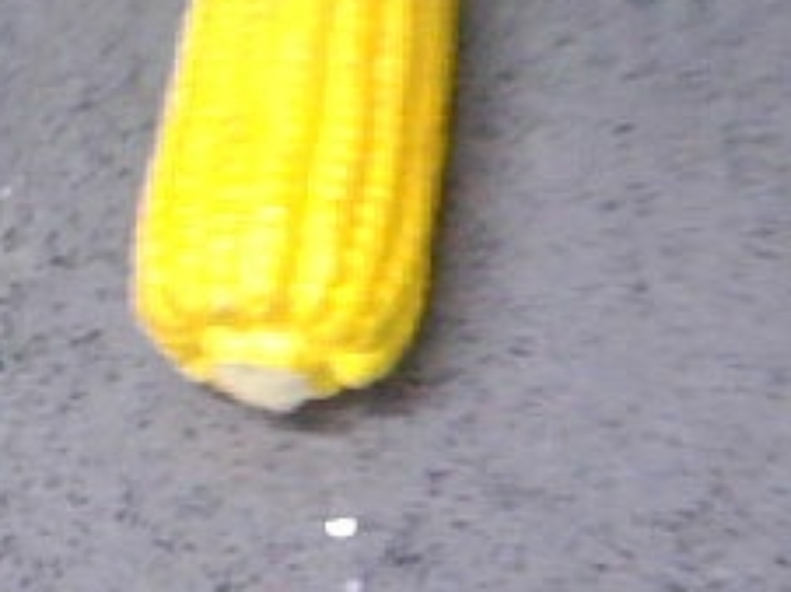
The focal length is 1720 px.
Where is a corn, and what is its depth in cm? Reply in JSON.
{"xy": [288, 208], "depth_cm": 28.8}
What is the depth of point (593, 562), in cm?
30.2
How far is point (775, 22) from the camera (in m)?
0.364
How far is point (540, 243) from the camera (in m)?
0.336
